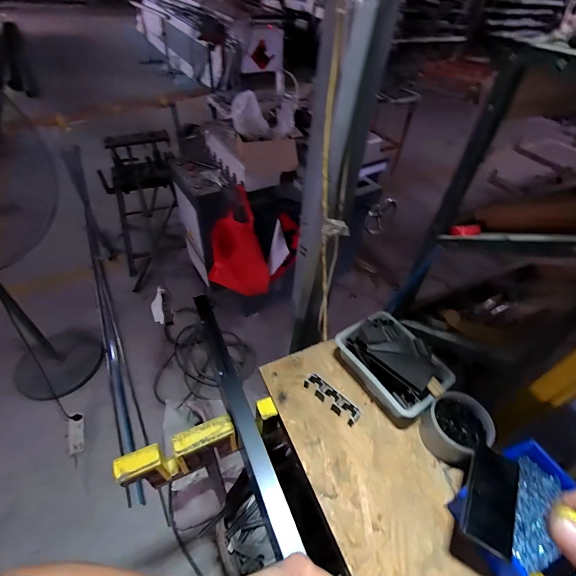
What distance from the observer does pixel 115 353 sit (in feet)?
6.126

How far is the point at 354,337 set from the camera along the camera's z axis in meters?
0.741

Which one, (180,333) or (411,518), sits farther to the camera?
(180,333)

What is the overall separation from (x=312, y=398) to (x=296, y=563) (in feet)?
1.334

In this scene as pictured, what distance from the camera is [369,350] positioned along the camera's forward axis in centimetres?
70.7

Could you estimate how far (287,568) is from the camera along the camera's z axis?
0.323 metres

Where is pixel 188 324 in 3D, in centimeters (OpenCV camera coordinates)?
(-60.5, 21.9, 195.7)

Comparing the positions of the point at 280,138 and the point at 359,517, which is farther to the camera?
the point at 280,138

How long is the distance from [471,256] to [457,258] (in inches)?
2.86

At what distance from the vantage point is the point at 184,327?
1.946 m

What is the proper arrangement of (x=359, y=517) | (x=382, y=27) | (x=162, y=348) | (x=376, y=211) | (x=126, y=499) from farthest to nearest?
(x=162, y=348) > (x=126, y=499) > (x=376, y=211) > (x=359, y=517) > (x=382, y=27)

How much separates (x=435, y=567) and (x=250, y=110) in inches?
58.10

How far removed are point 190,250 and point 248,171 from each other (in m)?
0.746

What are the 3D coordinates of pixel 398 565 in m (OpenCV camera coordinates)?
(0.187, 0.468, 0.543)

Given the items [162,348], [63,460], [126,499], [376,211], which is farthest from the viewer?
[162,348]

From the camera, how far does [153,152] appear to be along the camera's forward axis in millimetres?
2041

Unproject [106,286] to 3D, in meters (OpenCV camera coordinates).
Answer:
(-1.219, -0.007, 2.167)

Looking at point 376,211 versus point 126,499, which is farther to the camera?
point 126,499

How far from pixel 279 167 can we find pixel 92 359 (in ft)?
4.922

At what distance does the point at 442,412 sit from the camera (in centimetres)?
68.8

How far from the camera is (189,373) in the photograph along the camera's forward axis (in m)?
1.801

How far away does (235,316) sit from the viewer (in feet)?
6.434

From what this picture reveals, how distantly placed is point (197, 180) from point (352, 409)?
119.8 cm
